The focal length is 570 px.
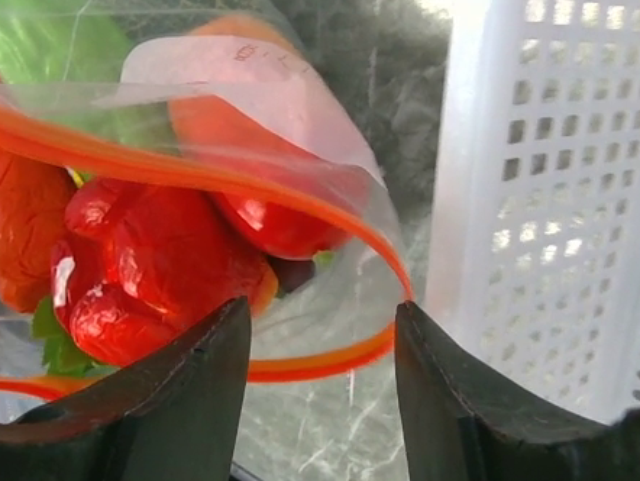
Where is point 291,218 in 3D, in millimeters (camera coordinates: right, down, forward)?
(-8, -6, 164)

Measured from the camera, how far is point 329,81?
300 millimetres

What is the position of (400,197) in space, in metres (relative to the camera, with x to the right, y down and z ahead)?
(0.041, -0.022, 0.289)

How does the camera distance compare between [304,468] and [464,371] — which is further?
[304,468]

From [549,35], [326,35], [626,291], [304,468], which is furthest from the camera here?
[304,468]

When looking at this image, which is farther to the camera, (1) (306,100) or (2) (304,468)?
(2) (304,468)

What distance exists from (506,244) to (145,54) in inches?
5.26

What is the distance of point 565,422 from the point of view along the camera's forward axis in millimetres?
71

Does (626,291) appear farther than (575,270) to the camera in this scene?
Yes

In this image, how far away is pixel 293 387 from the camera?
1.250 ft

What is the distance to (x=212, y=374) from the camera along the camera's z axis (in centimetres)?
10.9

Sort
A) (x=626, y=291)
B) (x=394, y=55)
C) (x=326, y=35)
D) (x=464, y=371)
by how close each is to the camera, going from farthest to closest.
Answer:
(x=326, y=35) → (x=394, y=55) → (x=626, y=291) → (x=464, y=371)

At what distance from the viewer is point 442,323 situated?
165mm

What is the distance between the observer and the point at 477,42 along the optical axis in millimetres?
138

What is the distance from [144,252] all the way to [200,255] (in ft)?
0.051

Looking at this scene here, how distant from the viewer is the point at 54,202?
19.6cm

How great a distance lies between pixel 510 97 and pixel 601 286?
0.102 meters

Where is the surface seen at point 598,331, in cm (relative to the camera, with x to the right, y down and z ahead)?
(11.0, 3.6, 22.0)

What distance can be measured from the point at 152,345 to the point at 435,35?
0.184m

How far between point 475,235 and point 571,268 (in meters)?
0.060

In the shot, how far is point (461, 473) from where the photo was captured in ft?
0.215

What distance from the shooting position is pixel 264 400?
40.5 centimetres

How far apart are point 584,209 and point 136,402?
159mm
